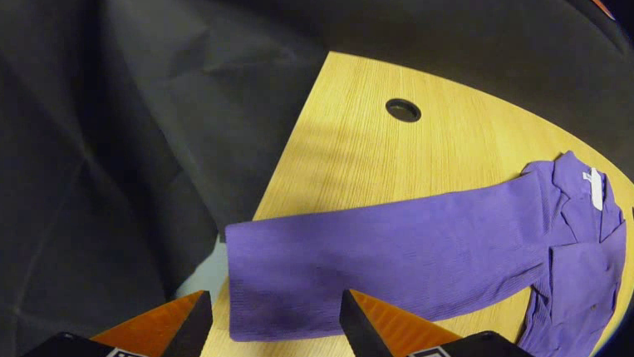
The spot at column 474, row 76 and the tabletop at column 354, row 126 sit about 324 mm from each other.
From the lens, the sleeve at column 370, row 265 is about 232 mm away.
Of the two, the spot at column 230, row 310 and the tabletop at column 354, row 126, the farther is the tabletop at column 354, row 126.
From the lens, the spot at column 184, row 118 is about 521 mm away.
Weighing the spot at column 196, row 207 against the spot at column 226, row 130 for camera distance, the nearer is the spot at column 226, row 130.
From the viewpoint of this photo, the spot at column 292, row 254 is 232 mm away.
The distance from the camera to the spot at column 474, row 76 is 430 mm.
